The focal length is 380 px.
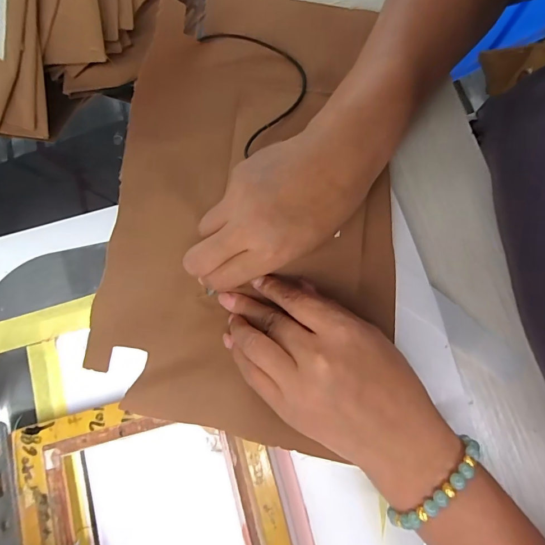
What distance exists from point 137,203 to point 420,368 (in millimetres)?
247

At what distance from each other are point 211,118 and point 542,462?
352mm

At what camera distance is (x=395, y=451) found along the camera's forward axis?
217 mm

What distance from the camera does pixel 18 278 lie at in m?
0.306

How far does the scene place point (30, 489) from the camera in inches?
10.32

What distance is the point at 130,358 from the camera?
0.949 feet

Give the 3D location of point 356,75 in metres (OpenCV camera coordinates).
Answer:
(0.057, -0.134, 0.246)

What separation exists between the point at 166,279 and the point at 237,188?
0.103m

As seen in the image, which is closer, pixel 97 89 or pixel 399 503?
pixel 399 503

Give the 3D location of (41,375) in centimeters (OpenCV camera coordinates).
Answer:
(-18.1, 8.0, 29.7)

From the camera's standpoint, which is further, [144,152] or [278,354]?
[144,152]

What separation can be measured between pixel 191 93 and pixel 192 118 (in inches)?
0.84

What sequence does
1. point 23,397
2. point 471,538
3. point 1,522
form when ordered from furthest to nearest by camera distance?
point 23,397 → point 1,522 → point 471,538

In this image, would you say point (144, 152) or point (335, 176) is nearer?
point (335, 176)

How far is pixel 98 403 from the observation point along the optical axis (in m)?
0.290

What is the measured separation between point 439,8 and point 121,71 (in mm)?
251

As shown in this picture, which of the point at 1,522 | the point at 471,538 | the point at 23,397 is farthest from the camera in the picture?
the point at 23,397

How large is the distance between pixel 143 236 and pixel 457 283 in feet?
0.800

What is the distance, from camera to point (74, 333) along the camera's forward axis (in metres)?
0.297

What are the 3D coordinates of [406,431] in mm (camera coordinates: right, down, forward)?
(74, 87, 218)

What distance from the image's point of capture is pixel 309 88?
0.967 feet

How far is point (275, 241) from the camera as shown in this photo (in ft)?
0.742

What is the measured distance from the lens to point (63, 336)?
0.297 meters
